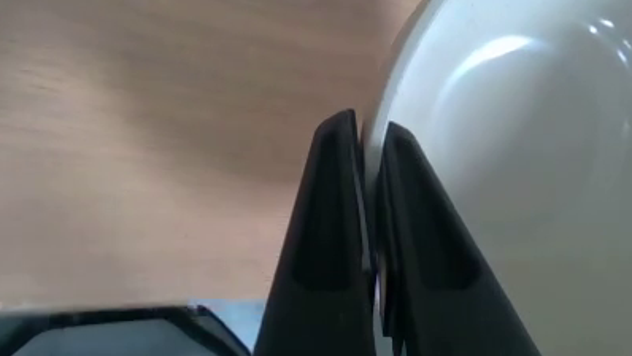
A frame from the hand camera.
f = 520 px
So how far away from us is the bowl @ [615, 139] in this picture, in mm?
182
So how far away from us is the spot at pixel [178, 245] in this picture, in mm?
136
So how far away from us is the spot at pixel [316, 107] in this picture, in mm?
165
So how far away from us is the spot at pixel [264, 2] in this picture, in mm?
154
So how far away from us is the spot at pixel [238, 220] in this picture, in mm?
147
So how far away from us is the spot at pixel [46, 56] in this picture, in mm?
117
